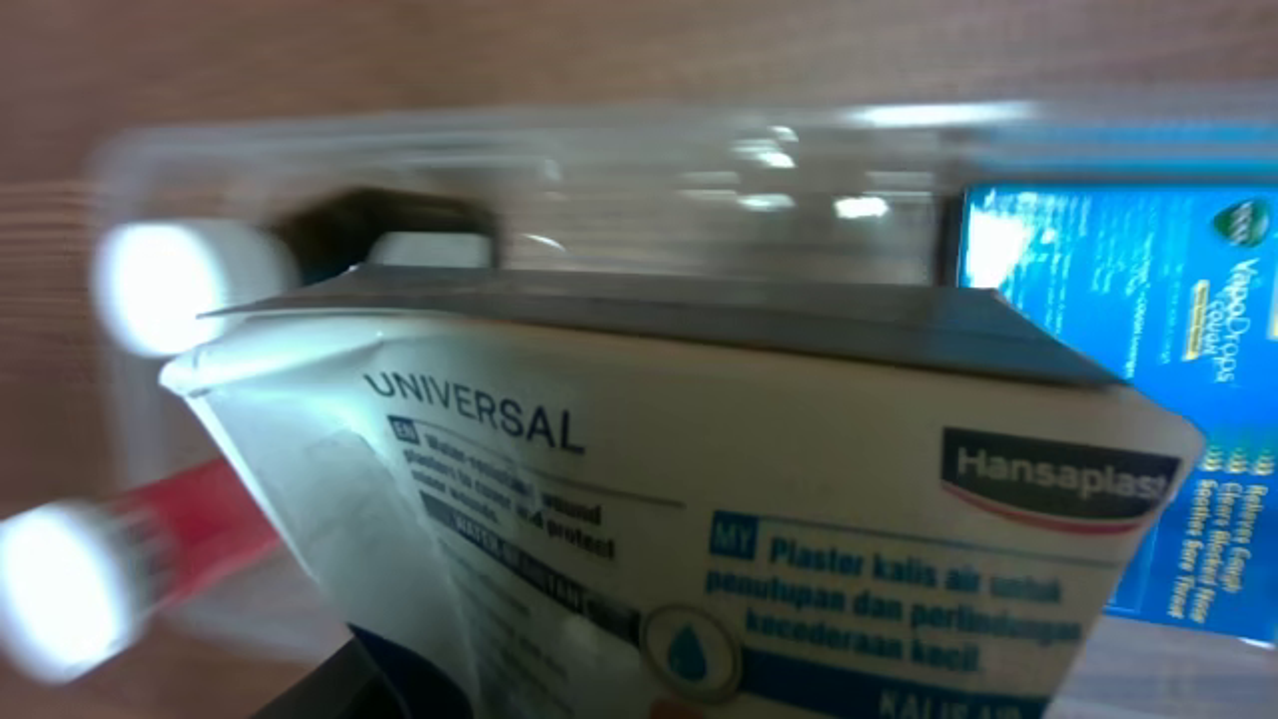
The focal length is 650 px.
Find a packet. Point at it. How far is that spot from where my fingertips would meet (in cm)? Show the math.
Where the fingertips would meet: at (631, 594), depth ≈ 9.5 cm
Packet: at (645, 496), depth ≈ 5.6 cm
Ahead = object depth - fingertip depth = 5.6 - 9.5 = -3.9 cm
Right of the fingertips ≈ 0.1 cm
Down from the fingertips ≈ -2.3 cm
Total distance = √(ahead² + right² + down²) = √((-3.9)² + 0.1² + (-2.3)²) = 4.5 cm
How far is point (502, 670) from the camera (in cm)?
6.7
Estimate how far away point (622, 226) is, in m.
0.226
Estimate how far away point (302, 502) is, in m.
0.065
